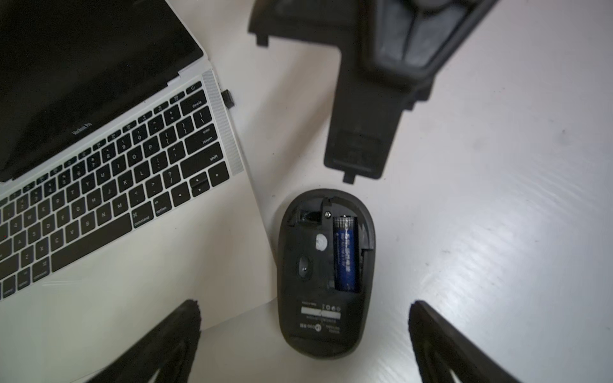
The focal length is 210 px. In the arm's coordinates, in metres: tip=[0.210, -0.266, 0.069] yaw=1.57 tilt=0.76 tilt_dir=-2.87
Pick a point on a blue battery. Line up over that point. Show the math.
Blue battery: at (346, 251)
Where the gripper would land: (321, 294)
Gap right in the image: about 0.017 m
Gap up in the image: about 0.024 m
Image right, in the arm's axes = (cos(yaw), sin(yaw)) = (cos(1.57), sin(1.57)) = (0.001, 1.000)
Image up, in the arm's axes = (-sin(yaw), cos(yaw)) = (-1.000, 0.001)
Move = gap right * image right + gap up * image up = 0.017 * (0.001, 1.000) + 0.024 * (-1.000, 0.001) = (-0.024, 0.017) m
New position = tip + move = (0.210, -0.266) + (-0.024, 0.017) = (0.186, -0.249) m
Length of the move = sqrt((-0.024)^2 + 0.017^2) = 0.029 m
Lined up already (within 0.02 m)? 0.029 >= 0.02, so no
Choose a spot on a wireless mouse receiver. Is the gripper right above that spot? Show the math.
Wireless mouse receiver: at (228, 98)
Where the gripper would land: (321, 294)
Gap right in the image: about -0.085 m
Gap up in the image: about 0.152 m
Image right, in the arm's axes = (cos(yaw), sin(yaw)) = (cos(1.57), sin(1.57)) = (0.001, 1.000)
Image up, in the arm's axes = (-sin(yaw), cos(yaw)) = (-1.000, 0.001)
Move = gap right * image right + gap up * image up = -0.085 * (0.001, 1.000) + 0.152 * (-1.000, 0.001) = (-0.152, -0.085) m
New position = tip + move = (0.210, -0.266) + (-0.152, -0.085) = (0.058, -0.351) m
Length of the move = sqrt((-0.152)^2 + (-0.085)^2) = 0.174 m
Lined up (within 0.02 m)? 0.174 >= 0.02, so no
